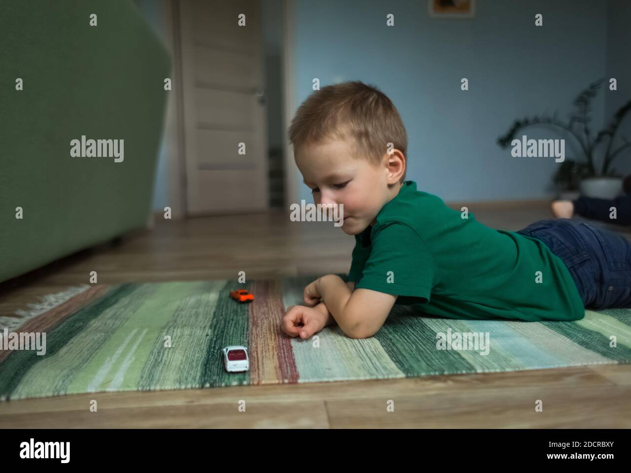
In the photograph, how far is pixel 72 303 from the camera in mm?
1185

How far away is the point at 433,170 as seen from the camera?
4.14m

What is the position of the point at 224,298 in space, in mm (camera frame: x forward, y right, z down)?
(1199, -207, 140)

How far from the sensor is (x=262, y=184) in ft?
14.2

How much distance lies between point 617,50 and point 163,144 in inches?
137

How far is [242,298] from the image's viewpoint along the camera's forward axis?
45.2 inches

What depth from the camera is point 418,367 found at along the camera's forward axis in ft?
2.40

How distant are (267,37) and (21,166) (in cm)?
614

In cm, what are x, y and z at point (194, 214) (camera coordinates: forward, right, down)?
(390, -89, -16)

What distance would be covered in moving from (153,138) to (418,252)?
6.25 ft

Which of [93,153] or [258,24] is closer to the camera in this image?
[93,153]

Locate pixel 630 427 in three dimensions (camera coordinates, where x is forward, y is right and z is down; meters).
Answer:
(0.59, 0.35, 0.21)

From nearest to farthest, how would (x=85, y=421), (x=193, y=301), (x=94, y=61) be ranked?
(x=85, y=421) < (x=193, y=301) < (x=94, y=61)

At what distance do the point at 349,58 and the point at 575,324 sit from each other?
11.1 ft

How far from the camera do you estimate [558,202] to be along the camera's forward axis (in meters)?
1.36

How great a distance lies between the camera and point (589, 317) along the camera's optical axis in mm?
975

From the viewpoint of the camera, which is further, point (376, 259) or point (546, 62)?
point (546, 62)

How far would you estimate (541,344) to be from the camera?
823 mm

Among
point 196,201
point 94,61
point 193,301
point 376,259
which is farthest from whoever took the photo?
point 196,201

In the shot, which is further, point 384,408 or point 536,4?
point 536,4

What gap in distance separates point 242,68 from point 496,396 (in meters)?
3.94

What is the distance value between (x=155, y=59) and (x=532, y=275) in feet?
6.09

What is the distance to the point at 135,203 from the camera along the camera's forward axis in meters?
2.30
